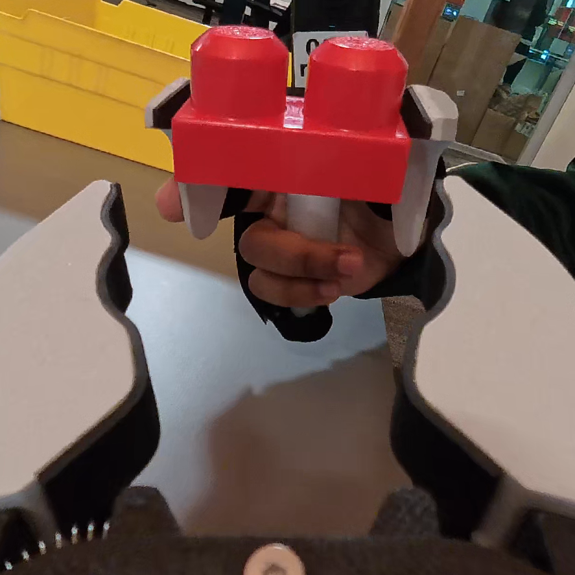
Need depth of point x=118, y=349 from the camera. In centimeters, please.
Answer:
8.1 cm.
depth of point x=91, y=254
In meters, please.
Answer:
0.099 m.
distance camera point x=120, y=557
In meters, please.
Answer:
0.055 m.
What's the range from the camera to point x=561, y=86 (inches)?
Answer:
140.5 in.
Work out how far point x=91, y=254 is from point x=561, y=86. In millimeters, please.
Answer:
4257 mm.
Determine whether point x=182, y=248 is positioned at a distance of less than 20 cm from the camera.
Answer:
No.
